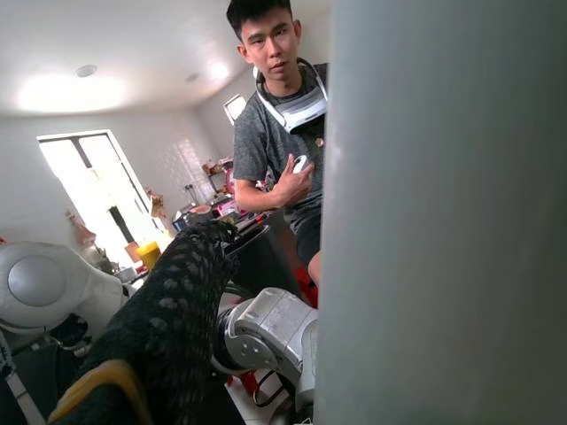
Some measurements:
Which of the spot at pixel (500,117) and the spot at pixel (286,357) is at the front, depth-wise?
The spot at pixel (500,117) is closer.
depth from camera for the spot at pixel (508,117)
Depth: 9.6 centimeters.
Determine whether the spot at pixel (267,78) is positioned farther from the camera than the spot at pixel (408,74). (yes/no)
yes
